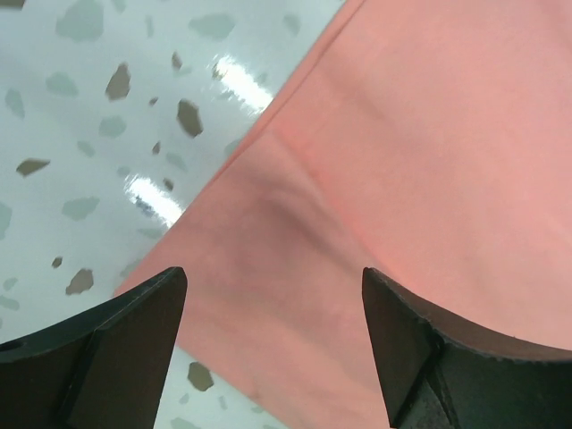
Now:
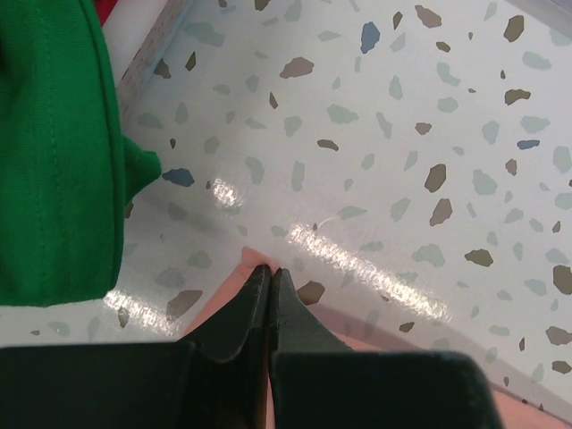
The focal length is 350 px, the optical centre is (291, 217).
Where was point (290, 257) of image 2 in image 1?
out of view
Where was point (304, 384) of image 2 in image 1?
on the gripper
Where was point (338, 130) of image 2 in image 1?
out of view
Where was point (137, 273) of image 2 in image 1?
out of view
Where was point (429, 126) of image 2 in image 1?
out of view
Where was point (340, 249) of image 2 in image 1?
out of view
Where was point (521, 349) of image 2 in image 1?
out of view
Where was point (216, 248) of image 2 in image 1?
out of view
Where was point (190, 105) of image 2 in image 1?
out of view
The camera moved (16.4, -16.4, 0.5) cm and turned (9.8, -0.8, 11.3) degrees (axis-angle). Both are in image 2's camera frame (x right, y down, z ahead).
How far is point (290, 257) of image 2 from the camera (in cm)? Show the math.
In image 1: out of view, so can't triangulate
Estimated depth ≈ 22.1 cm
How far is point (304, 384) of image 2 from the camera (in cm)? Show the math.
In image 1: it moves with the camera, so can't triangulate
Estimated depth ≈ 3.1 cm
